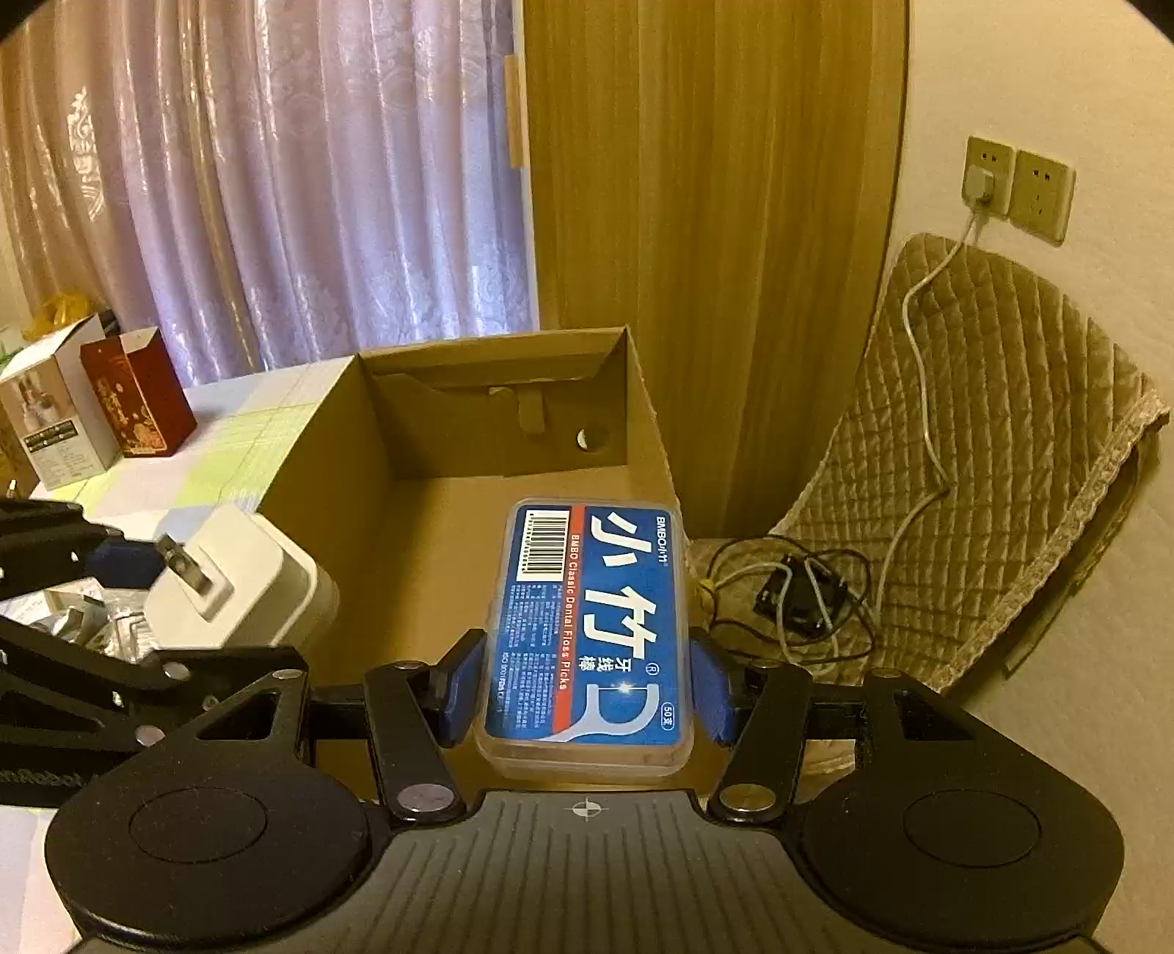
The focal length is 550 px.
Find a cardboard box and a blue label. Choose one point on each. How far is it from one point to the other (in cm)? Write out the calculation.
Cardboard box: pixel (132, 372), depth ≈ 44.3 cm
Blue label: pixel (585, 654), depth ≈ 12.4 cm
Offset in the image plane ≈ 53.3 cm
Depth offset = 44.3 − 12.4 = 31.9 cm
Straight-line distance = √(offset in the image plane² + depth offset²) = √(53.3² + 31.9²) = 62.1 cm
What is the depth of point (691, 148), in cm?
54.7
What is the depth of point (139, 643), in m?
0.304
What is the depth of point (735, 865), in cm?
4.6
